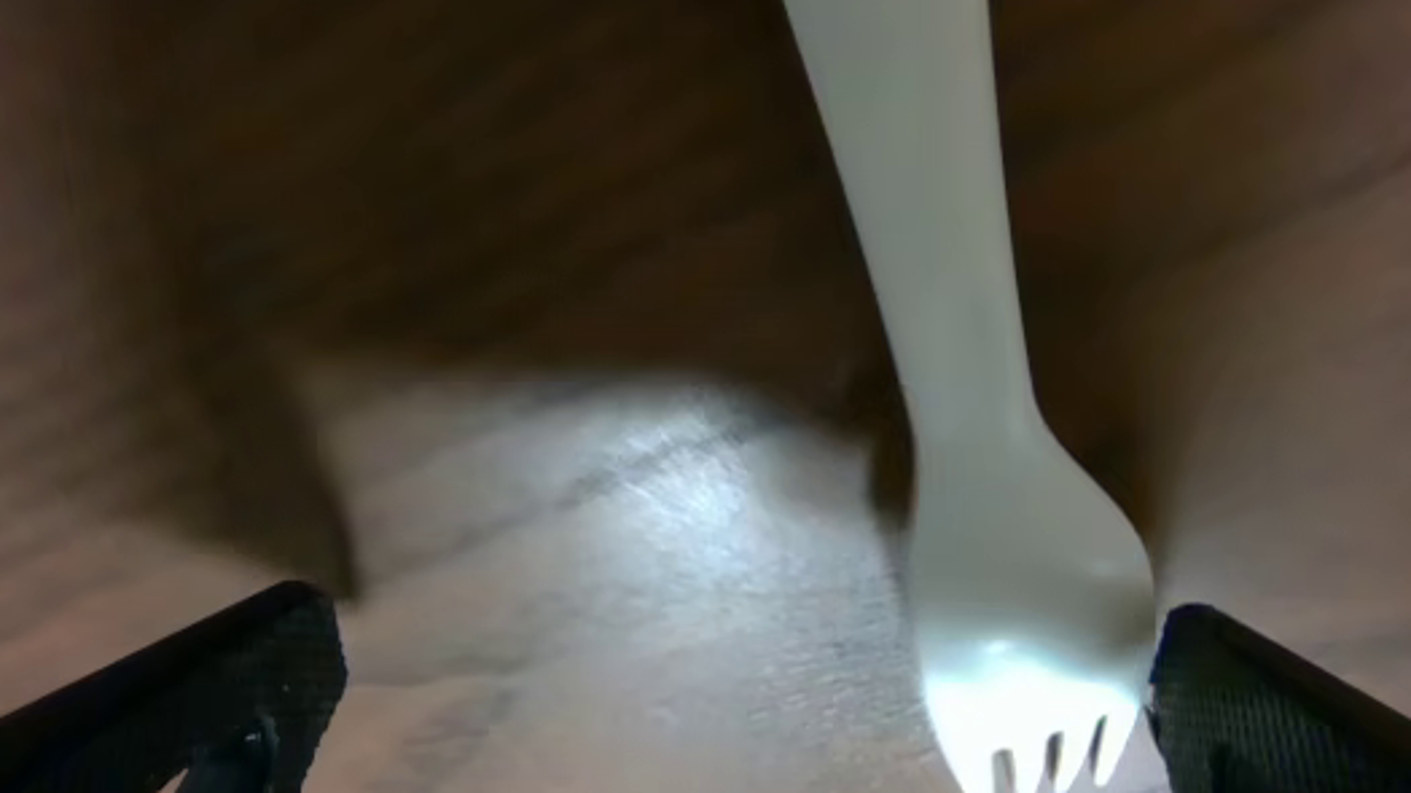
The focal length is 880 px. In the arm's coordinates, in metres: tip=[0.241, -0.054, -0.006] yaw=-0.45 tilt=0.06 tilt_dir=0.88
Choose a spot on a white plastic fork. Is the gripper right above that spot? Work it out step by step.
White plastic fork: at (1030, 576)
Where the gripper would land: (736, 615)
Error right in the image ≈ 0.032 m
Error up in the image ≈ 0.010 m
Image right, in the arm's axes = (cos(yaw), sin(yaw)) = (cos(-0.45), sin(-0.45)) = (0.900, -0.435)
Image up, in the arm's axes = (-sin(yaw), cos(yaw)) = (0.435, 0.900)
Move = error right × image right + error up × image up = 0.032 × (0.900, -0.435) + 0.010 × (0.435, 0.900) = (0.033, -0.005) m
New position = tip + move = (0.241, -0.054) + (0.033, -0.005) = (0.274, -0.059) m
Length of the move = √(0.033² + (-0.005)²) = 0.033 m
Lined up (within 0.02 m)? 0.033 ≥ 0.02, so no
